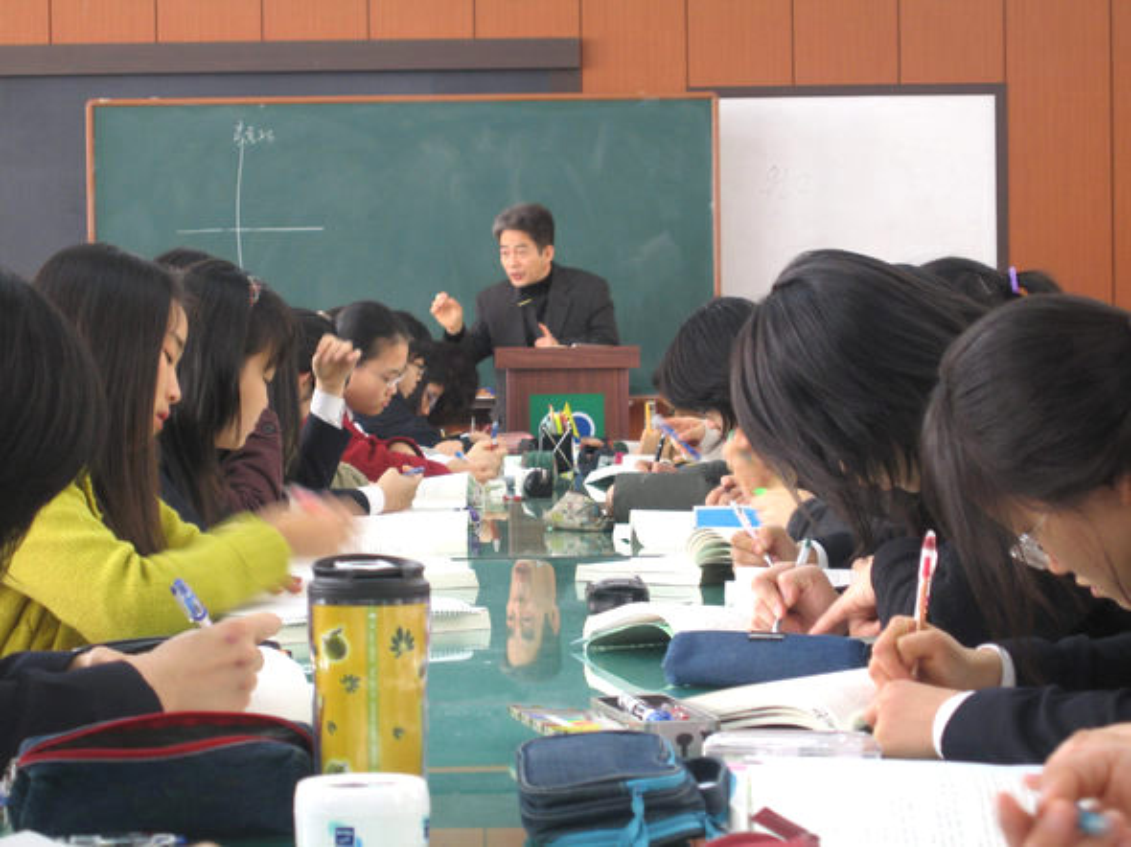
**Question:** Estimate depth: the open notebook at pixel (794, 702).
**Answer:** around 1.85 meters

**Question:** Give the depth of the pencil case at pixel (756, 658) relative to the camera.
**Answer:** around 2.06 meters

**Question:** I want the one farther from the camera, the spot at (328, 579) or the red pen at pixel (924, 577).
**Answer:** the red pen at pixel (924, 577)

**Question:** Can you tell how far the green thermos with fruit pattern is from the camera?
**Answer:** around 1.57 meters

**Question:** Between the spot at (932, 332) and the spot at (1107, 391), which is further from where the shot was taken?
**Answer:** the spot at (932, 332)

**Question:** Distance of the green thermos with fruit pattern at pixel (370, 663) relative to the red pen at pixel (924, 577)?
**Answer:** around 0.66 meters

